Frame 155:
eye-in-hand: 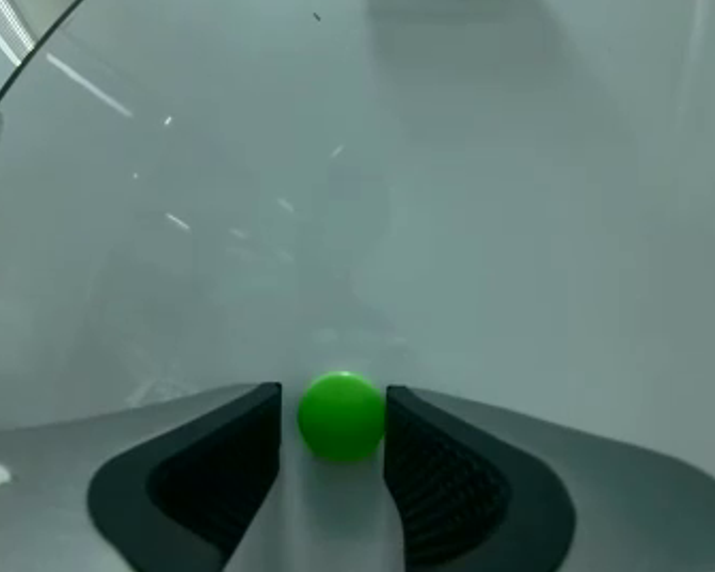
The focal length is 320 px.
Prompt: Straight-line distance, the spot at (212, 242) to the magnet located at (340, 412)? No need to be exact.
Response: About 4 inches.

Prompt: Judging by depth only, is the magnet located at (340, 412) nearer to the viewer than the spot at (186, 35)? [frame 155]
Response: yes

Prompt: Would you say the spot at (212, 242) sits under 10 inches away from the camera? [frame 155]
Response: yes

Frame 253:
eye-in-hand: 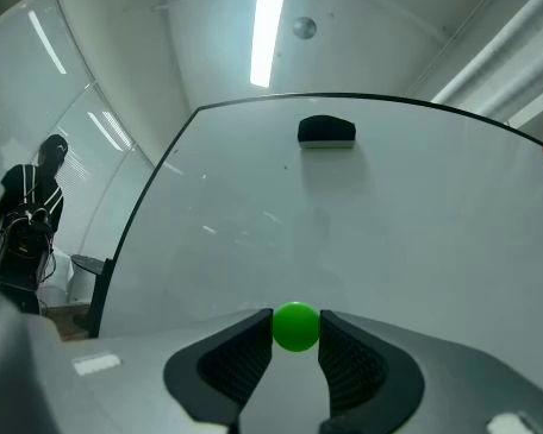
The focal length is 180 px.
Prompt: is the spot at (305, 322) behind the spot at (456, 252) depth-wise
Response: no

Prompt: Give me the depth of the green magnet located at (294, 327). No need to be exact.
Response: Close to 4 inches.

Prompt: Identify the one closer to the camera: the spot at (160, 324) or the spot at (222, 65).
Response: The closer one is the spot at (160, 324).

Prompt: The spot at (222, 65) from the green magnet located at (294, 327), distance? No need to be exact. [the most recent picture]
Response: About 112 inches.

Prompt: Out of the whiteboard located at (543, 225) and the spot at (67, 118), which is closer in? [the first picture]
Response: The whiteboard located at (543, 225) is closer to the camera.

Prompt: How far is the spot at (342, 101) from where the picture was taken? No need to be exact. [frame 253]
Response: The depth is 16 inches.

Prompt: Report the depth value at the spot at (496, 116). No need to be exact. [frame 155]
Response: About 5 inches.

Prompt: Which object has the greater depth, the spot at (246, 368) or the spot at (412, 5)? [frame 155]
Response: The spot at (412, 5) lies farther out.

